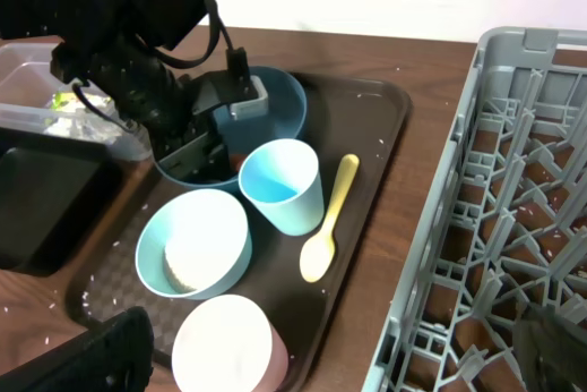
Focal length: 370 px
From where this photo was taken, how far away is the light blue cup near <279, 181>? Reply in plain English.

The picture puts the light blue cup near <279, 181> at a depth of 38.9 centimeters.

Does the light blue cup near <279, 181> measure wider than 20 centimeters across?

Nope.

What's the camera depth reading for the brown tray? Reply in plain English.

The distance from the camera to the brown tray comes out to 49.0 centimeters.

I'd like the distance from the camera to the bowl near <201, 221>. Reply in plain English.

From the viewpoint of this photo, the bowl near <201, 221> is 41.2 centimeters away.

